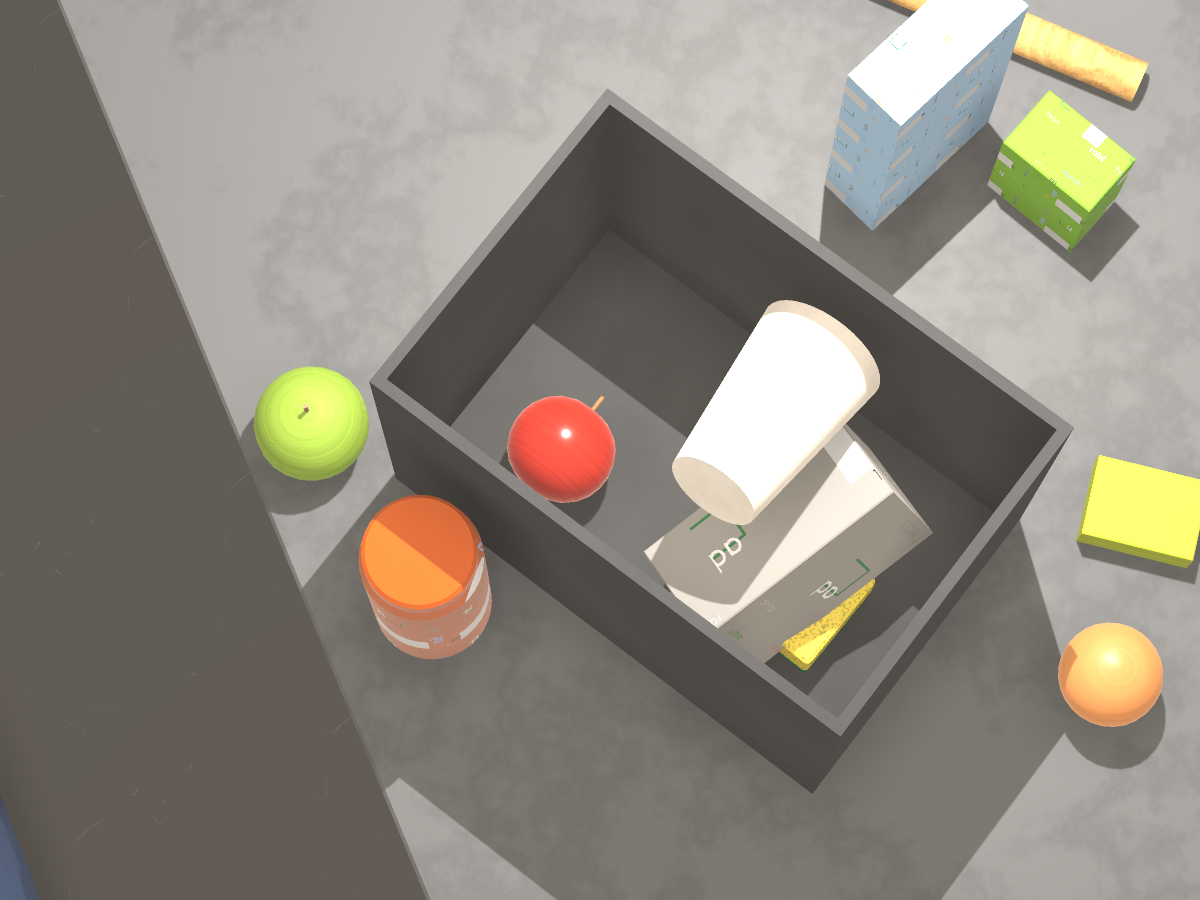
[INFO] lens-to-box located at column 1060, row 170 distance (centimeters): 182
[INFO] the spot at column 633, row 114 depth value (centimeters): 168
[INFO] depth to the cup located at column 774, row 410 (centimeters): 168
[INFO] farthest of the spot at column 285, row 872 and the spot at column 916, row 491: spot at column 285, row 872
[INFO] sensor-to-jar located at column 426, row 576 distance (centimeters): 169
